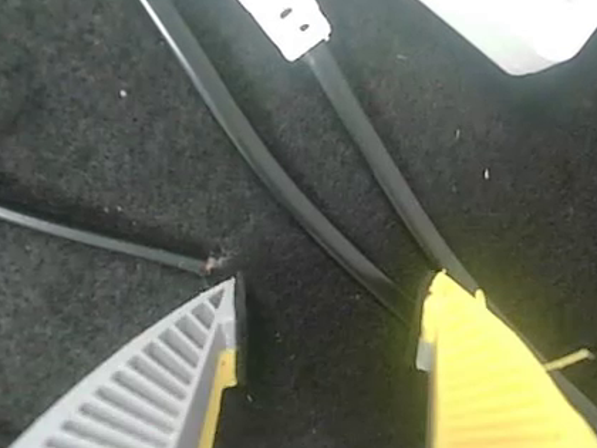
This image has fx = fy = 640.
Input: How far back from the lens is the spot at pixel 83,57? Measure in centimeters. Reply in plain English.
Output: From the viewpoint of this photo, the spot at pixel 83,57 is 11.0 centimeters away.
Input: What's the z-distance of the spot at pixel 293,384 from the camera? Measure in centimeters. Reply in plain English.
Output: The spot at pixel 293,384 has a depth from the camera of 12.5 centimeters.
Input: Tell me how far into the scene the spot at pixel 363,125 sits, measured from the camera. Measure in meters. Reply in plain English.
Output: Measured from the camera, the spot at pixel 363,125 is 0.116 meters away.
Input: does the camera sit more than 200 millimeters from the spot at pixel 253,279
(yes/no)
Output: no
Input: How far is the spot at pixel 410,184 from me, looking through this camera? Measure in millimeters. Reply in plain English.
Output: From the viewpoint of this photo, the spot at pixel 410,184 is 119 millimeters away.
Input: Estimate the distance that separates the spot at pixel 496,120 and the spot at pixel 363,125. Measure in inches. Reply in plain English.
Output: The spot at pixel 363,125 lies at a distance from the spot at pixel 496,120 of about 1.0 inches.
